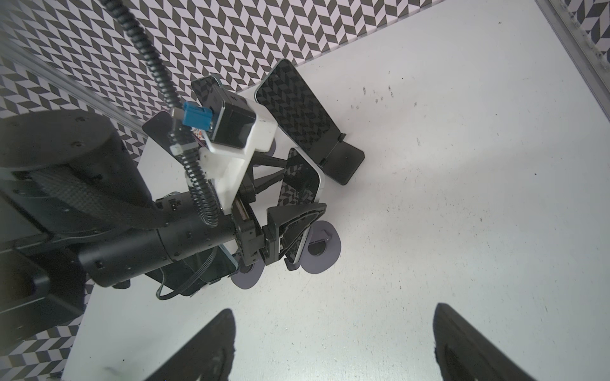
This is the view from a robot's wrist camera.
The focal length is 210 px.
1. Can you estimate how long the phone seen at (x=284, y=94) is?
~0.196 meters.
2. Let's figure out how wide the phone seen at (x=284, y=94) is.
~0.073 meters.
